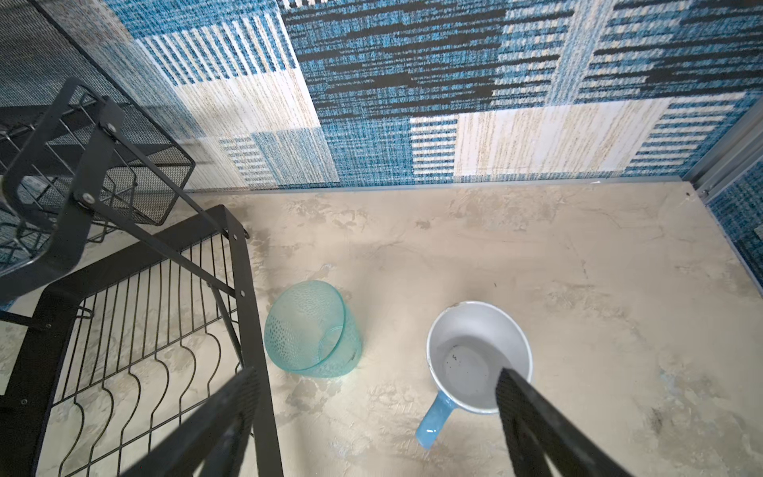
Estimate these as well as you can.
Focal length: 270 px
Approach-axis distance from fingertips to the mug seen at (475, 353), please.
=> 0.158 m or so.
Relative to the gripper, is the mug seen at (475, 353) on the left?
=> No
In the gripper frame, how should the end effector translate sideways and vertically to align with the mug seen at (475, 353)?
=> Shift 0.111 m to the right and 0.162 m down.
